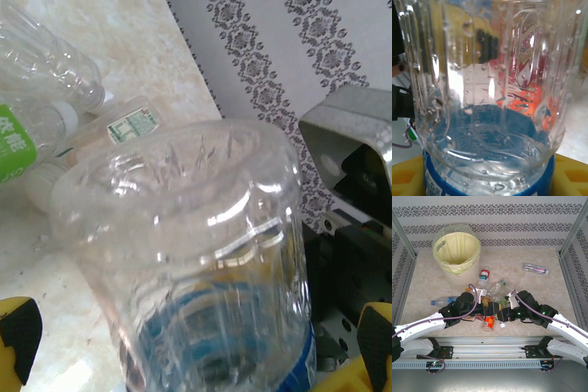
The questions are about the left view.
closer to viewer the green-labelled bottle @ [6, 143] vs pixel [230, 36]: the green-labelled bottle @ [6, 143]
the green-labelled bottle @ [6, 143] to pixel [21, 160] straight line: 15 millimetres
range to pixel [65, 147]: 271 millimetres
